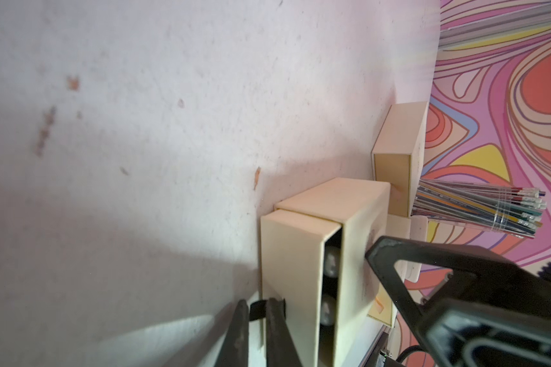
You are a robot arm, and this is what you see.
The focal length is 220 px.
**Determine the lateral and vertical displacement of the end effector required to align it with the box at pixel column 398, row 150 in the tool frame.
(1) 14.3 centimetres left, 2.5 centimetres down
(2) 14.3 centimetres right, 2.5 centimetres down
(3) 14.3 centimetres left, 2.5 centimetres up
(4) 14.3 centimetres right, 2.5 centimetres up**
(4)

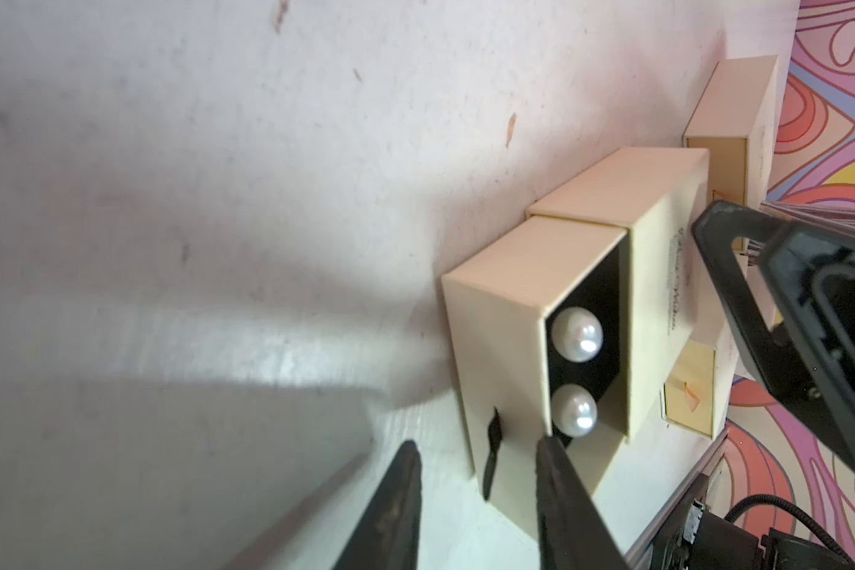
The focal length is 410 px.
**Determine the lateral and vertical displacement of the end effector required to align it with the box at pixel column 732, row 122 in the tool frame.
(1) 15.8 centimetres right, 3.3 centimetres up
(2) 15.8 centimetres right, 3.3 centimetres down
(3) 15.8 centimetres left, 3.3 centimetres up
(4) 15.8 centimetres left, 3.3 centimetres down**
(1)

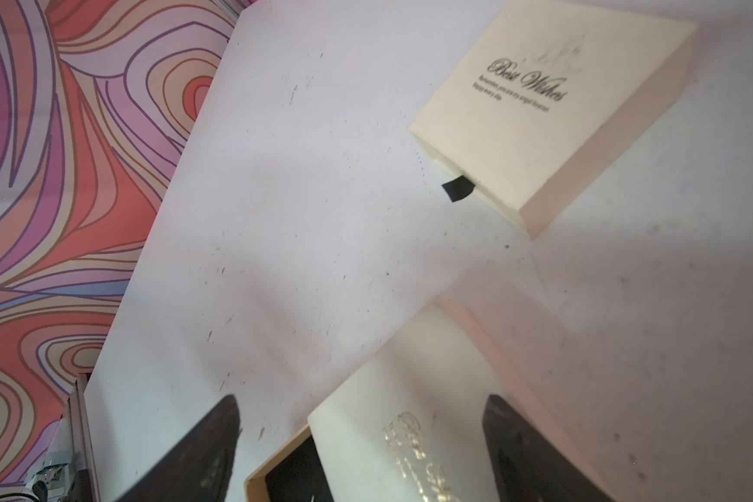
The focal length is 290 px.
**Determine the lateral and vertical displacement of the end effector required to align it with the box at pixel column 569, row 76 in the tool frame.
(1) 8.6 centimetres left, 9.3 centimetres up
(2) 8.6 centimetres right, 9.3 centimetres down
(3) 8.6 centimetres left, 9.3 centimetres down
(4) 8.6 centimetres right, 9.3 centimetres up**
(4)

